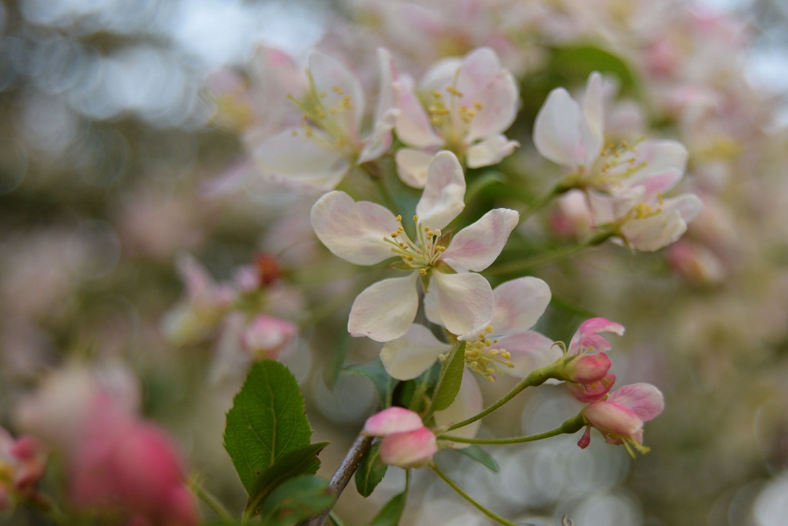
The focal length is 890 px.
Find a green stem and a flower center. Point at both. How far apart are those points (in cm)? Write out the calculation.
Green stem: pixel (561, 430), depth ≈ 16.4 cm
Flower center: pixel (418, 248), depth ≈ 17.9 cm
Offset in the image plane ≈ 4.3 cm
Depth offset = 17.9 - 16.4 = 1.5 cm
Straight-line distance = √(offset in the image plane² + depth offset²) = √(4.3² + 1.5²) = 4.6 cm
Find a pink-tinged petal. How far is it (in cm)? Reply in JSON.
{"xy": [301, 159], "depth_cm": 21.5}
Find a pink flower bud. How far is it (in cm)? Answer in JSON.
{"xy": [393, 422], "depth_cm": 15.4}
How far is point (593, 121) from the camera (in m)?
0.20
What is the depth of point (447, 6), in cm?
27.7
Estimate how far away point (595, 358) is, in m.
0.16
